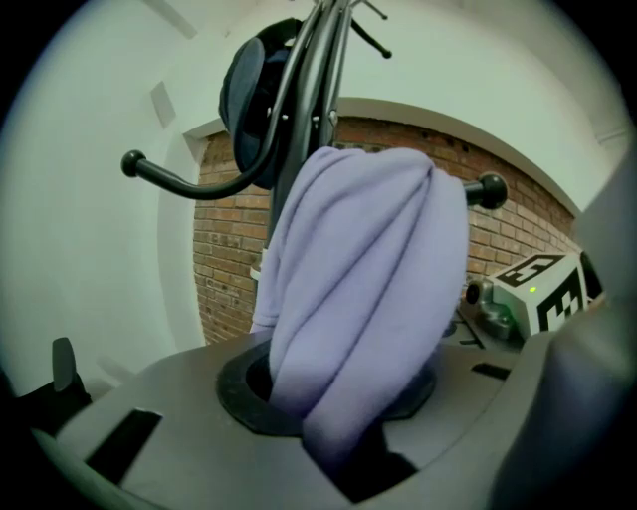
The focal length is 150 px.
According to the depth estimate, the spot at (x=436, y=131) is 388 millimetres from the camera.
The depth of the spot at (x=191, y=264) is 670 millimetres.
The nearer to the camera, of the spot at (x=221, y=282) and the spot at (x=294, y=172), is the spot at (x=294, y=172).
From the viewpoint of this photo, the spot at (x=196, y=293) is 699 millimetres away.
